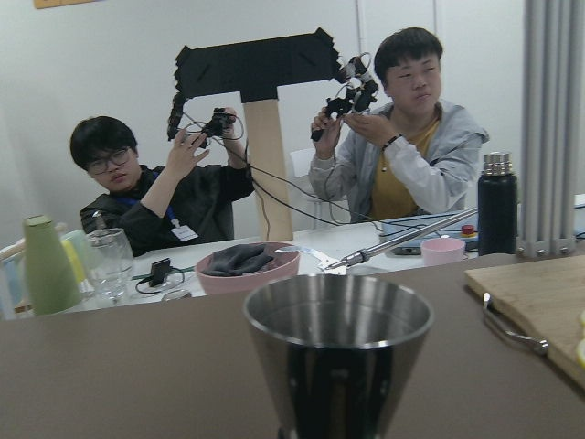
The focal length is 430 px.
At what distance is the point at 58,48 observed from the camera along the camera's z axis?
2.31 m

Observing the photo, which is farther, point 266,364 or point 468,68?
point 468,68

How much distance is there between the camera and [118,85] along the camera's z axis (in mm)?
2375

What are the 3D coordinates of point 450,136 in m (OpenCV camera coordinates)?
(0.489, -0.265, 1.324)

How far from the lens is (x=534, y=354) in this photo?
38.5 centimetres

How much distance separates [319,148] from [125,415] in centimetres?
107.0

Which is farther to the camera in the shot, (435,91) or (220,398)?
(435,91)

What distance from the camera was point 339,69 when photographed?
1.15 metres

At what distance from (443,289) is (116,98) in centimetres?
233.2

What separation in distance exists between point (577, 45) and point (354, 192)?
1.03 metres

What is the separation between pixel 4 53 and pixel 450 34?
2458 millimetres

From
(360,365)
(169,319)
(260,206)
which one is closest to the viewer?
(360,365)

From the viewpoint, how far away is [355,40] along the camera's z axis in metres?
2.37

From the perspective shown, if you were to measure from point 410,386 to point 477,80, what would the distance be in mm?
2472

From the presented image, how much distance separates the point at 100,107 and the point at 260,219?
5.524ft

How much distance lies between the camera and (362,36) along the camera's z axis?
2352 millimetres

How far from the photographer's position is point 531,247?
583 mm

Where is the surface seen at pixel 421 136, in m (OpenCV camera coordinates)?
(0.419, -0.277, 1.382)

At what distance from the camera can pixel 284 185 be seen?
1.17 meters

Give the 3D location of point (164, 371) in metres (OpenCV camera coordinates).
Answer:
(-0.131, 0.154, 0.436)

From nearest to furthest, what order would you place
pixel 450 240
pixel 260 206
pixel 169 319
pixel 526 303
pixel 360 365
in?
1. pixel 360 365
2. pixel 526 303
3. pixel 169 319
4. pixel 450 240
5. pixel 260 206

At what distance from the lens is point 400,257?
3.134ft

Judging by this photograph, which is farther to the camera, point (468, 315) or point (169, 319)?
point (169, 319)
